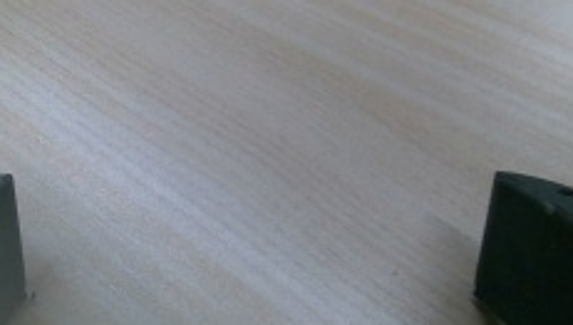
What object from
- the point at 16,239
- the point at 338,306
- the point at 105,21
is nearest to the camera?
the point at 16,239

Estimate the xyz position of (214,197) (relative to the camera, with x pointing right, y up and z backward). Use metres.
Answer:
(-0.015, -0.007, -0.109)

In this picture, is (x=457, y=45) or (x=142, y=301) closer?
(x=142, y=301)

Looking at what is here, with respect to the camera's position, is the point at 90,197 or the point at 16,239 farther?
the point at 90,197

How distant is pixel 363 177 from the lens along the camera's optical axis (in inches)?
4.55

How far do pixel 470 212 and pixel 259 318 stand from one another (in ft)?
0.16

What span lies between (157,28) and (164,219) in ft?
0.16

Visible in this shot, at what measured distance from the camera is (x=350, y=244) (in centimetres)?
10.8

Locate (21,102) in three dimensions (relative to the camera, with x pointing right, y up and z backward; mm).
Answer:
(-59, 13, -113)

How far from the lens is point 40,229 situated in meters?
0.10

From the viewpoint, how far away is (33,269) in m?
0.10

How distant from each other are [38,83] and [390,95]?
80 mm

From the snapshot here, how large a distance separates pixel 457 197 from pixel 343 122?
2.8cm

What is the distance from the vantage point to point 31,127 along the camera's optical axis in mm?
110

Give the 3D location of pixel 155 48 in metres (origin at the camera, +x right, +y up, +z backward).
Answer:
(-0.031, 0.027, -0.125)

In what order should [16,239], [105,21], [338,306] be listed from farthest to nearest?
[105,21]
[338,306]
[16,239]

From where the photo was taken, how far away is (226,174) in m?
0.11

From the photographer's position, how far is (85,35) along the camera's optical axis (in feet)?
0.41

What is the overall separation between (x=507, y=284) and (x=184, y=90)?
0.240ft

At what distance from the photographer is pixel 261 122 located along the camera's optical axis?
0.389ft

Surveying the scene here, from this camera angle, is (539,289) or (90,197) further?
(90,197)

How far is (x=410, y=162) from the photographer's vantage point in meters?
0.12

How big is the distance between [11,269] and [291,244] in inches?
2.04
